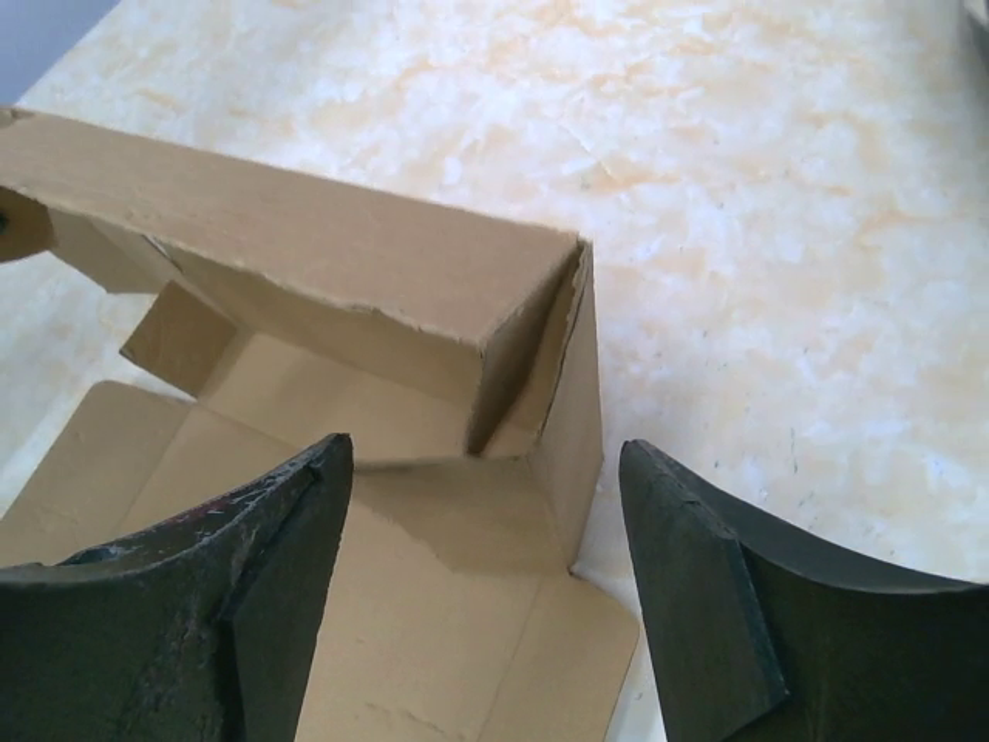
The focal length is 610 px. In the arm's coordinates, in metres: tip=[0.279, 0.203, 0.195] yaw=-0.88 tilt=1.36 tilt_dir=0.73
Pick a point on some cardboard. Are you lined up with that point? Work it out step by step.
Cardboard: pixel (328, 351)
Going straight down, the gripper lands at: (549, 576)
Error right in the picture ≈ -0.128 m
Error up in the picture ≈ 0.134 m
Picture right, in the arm's axes = (cos(yaw), sin(yaw)) = (cos(-0.88), sin(-0.88)) = (0.637, -0.771)
Picture up, in the arm's axes = (-sin(yaw), cos(yaw)) = (0.771, 0.637)
Move = error right · picture right + error up · picture up = -0.128 · (0.637, -0.771) + 0.134 · (0.771, 0.637) = (0.022, 0.184) m
New position = tip + move = (0.279, 0.203) + (0.022, 0.184) = (0.301, 0.387) m
Length of the move = √(0.022² + 0.184²) = 0.185 m
Lined up (within 0.02 m)? 0.185 ≥ 0.02, so no
